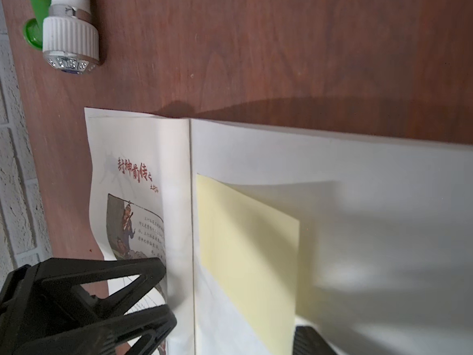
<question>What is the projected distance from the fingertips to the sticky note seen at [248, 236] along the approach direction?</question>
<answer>1.7 in</answer>
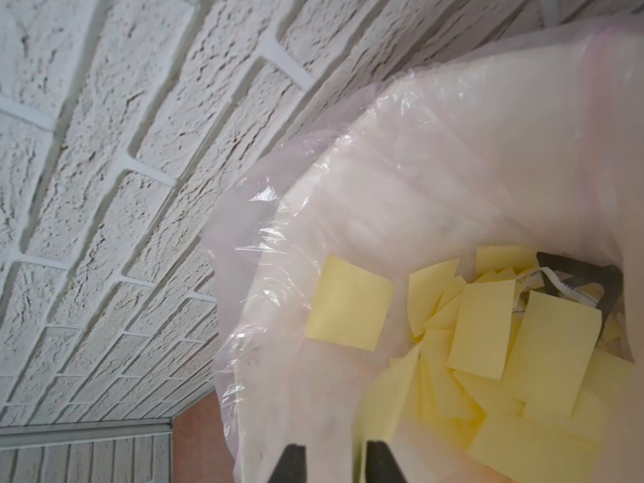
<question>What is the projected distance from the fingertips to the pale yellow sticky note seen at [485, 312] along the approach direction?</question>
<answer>7.0 in</answer>
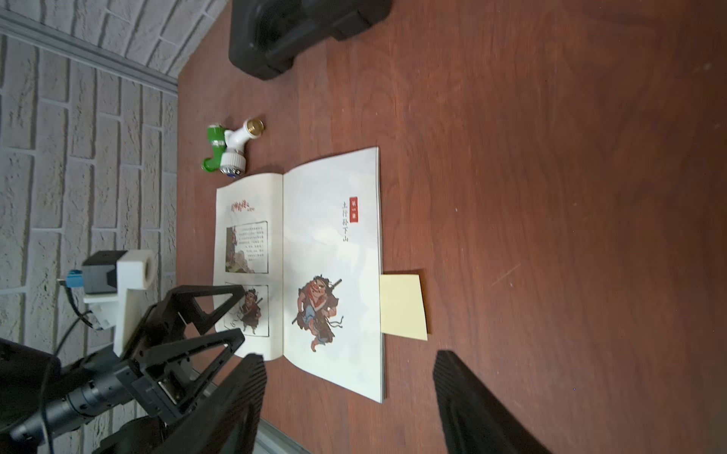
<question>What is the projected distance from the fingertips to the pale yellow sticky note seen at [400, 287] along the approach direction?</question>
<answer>5.0 in</answer>
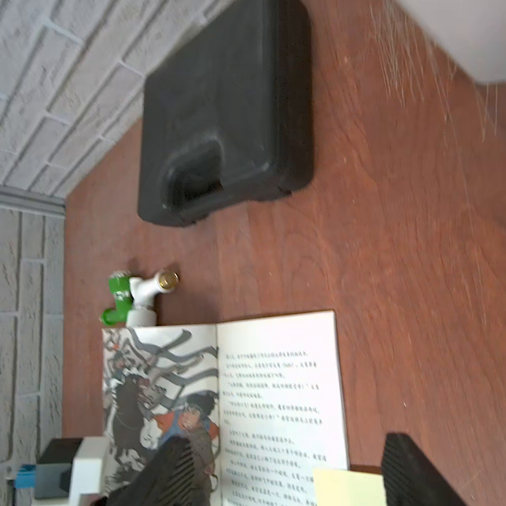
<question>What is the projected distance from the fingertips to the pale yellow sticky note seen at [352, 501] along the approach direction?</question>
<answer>4.3 in</answer>
